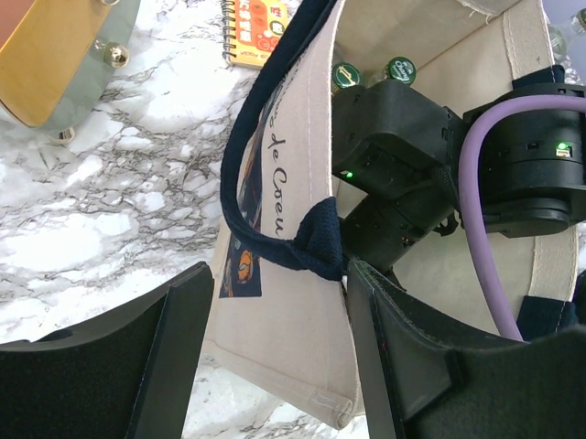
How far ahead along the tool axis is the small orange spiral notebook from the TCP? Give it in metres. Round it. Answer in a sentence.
The fingertips would draw even with the small orange spiral notebook after a forward move of 0.41 meters.
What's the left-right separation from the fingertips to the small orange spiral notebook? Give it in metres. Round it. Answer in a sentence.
The left/right displacement of the small orange spiral notebook relative to the tool tip is 0.04 meters to the left.
